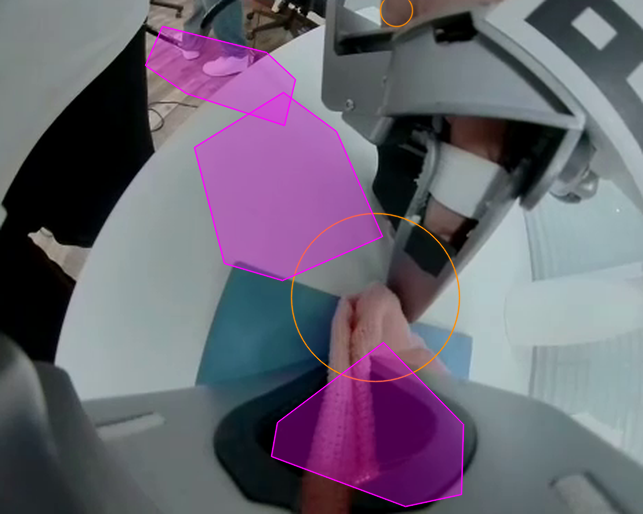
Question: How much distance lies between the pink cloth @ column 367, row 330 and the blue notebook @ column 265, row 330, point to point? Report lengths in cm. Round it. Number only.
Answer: 6

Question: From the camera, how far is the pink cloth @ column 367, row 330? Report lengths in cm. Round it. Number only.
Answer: 11

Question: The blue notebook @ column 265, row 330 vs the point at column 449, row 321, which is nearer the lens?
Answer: blue notebook @ column 265, row 330

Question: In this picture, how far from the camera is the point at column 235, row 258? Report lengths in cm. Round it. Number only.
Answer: 11

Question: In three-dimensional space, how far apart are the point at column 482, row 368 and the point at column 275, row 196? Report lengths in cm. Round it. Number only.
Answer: 29

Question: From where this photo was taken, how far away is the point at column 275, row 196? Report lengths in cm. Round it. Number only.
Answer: 13

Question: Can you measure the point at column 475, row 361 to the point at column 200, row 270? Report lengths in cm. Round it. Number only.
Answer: 28

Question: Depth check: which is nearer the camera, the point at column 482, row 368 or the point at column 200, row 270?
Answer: point at column 200, row 270

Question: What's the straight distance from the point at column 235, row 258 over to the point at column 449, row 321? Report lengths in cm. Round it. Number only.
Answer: 19

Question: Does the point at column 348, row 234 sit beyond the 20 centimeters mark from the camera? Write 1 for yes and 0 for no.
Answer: 0

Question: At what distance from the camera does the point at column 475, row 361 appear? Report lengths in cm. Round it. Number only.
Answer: 19

